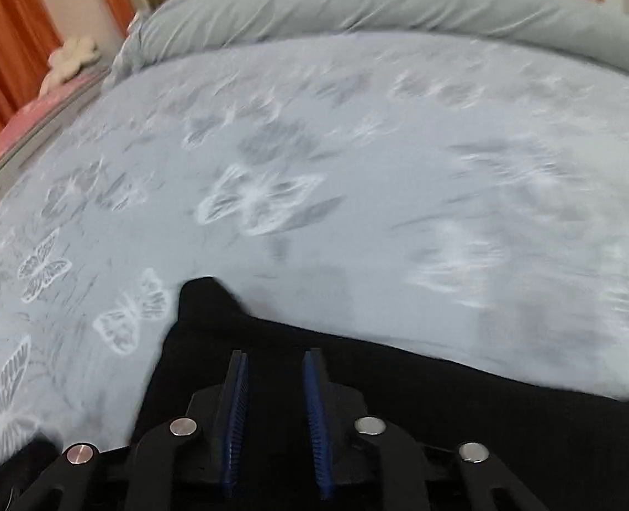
**Which of these is closer to the viewer: the spot at pixel (x=339, y=4) or the spot at pixel (x=378, y=437)?**
spot at pixel (x=378, y=437)

**Tell me: the spot at pixel (x=75, y=462) or the spot at pixel (x=263, y=102), which is nearer the camera?**
spot at pixel (x=75, y=462)

**Compute the depth of the spot at pixel (x=102, y=450) in camera coordinates. Report lengths in mm. Just the number.**
169

**Depth to the spot at pixel (x=508, y=43), please. Report lengths in mm. Just the number.**
580

**The spot at pixel (x=143, y=165) from the spot at pixel (x=339, y=4), distance, in mm? Just the number.**
651

**Where along the depth axis is the spot at pixel (x=143, y=165), counting from the camera, in mm? Just the number.**
407

